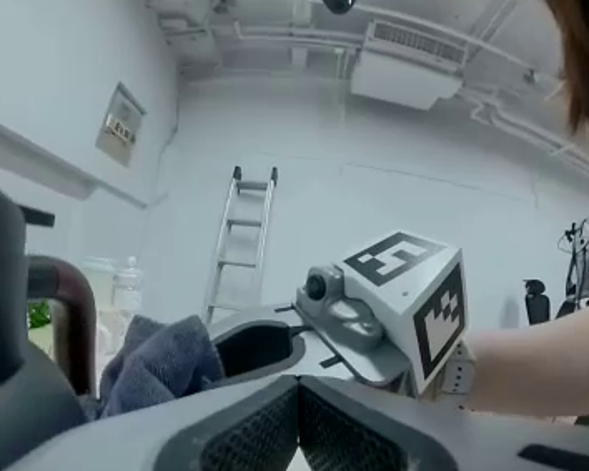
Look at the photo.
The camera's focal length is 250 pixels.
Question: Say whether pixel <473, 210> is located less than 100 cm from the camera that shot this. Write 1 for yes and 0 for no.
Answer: 0

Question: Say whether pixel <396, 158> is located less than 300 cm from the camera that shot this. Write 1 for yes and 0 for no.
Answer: 1

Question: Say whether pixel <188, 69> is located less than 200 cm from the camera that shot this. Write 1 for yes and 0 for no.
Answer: 0

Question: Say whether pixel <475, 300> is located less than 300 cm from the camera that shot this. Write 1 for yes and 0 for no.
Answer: 1

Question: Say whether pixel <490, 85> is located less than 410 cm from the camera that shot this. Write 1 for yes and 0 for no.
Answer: 1

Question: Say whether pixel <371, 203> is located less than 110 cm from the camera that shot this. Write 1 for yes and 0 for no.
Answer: 0

